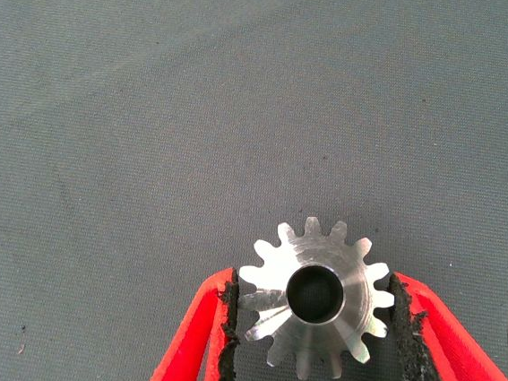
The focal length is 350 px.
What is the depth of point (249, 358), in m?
0.11
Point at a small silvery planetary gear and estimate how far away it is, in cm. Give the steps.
Pixel: (317, 259)
Endpoints: (240, 299), (391, 295)
Span in pixels = √((391 − 240)² + (299 − 295)²) = 151 px
Physical span ≈ 4.0 cm
Distance = focal length × physical span ÷ span in pixels = 350 × 4.0 ÷ 151 = 9.3 cm
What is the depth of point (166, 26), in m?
0.14
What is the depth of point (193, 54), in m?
0.14
